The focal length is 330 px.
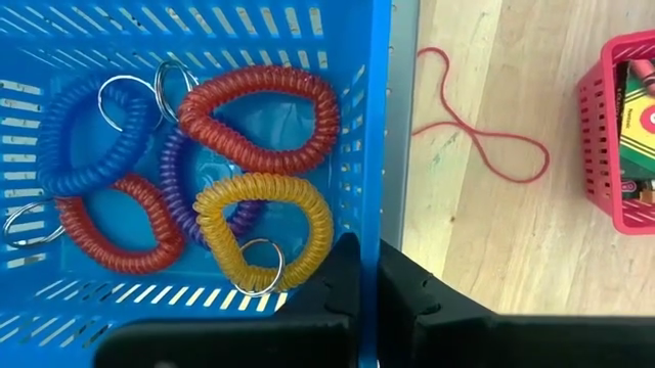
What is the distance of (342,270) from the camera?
0.08 metres

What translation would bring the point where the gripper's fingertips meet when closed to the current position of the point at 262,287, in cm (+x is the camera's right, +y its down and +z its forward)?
(-4.6, 3.4, 6.4)

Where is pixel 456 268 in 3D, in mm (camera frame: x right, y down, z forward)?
(100, 64, 261)

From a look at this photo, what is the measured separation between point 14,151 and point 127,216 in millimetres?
67

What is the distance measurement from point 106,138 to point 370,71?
19.0cm

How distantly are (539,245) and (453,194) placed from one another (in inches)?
2.98

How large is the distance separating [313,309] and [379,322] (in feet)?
0.09

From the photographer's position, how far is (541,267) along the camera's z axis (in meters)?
0.25

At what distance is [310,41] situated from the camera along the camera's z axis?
152 mm

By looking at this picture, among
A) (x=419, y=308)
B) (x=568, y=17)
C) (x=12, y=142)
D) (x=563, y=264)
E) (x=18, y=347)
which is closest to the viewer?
(x=419, y=308)

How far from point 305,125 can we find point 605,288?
25.5 centimetres

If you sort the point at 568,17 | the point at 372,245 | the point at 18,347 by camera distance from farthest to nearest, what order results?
the point at 568,17
the point at 18,347
the point at 372,245

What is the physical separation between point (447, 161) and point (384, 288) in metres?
0.19

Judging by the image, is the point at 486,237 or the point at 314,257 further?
the point at 486,237

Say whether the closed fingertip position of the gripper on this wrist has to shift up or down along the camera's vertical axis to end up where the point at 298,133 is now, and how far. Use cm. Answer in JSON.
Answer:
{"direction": "up", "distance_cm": 5.0}

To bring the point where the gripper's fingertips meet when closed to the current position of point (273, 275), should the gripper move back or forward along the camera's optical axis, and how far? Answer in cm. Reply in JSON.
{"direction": "forward", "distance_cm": 6.6}

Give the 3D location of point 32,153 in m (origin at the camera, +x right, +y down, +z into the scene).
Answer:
(-0.175, -0.020, 0.192)

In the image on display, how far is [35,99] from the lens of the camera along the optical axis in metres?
0.19

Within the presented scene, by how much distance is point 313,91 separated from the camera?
0.552 feet

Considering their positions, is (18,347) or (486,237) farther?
(486,237)

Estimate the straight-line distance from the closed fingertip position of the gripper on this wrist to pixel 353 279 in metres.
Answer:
0.04

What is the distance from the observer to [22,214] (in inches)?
7.43

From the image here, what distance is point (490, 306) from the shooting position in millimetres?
261

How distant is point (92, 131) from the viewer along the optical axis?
0.20 meters

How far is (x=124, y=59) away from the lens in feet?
0.60

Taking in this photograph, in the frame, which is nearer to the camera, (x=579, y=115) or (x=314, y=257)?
(x=314, y=257)

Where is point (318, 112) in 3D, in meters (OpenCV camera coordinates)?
(-0.006, -0.038, 0.168)
